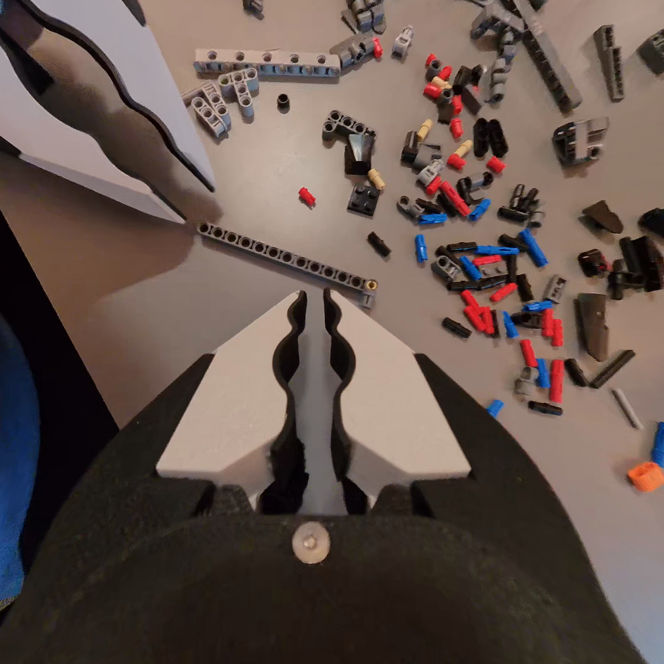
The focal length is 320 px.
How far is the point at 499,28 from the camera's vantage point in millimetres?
199

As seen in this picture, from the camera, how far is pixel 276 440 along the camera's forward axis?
0.07 m

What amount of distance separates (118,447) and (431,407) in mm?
71

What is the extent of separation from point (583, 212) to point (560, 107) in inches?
2.82

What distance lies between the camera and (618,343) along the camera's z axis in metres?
0.19

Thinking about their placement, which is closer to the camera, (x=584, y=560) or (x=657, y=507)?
(x=584, y=560)

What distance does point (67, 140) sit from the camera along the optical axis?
0.382 feet

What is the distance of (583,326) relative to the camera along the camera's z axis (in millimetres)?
192

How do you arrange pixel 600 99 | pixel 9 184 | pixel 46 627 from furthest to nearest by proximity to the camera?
pixel 600 99, pixel 9 184, pixel 46 627

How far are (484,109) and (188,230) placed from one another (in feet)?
0.65

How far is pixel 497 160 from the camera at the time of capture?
19.1cm

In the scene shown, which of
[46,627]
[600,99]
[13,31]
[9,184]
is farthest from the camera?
[600,99]

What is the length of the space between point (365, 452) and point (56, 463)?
0.964ft

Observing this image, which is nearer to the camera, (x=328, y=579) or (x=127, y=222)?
(x=328, y=579)

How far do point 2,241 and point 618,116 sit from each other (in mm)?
441

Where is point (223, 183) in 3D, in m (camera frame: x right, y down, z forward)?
(-0.064, -0.087, 0.179)

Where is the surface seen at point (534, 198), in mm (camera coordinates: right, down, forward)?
(119, -80, 193)

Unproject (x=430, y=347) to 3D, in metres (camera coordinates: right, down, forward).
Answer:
(0.054, 0.009, 0.182)

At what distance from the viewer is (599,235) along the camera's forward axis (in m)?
0.20

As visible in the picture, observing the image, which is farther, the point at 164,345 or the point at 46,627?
the point at 164,345

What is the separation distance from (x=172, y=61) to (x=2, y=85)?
116mm

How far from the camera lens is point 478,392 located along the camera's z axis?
0.597ft

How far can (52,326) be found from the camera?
23.5cm
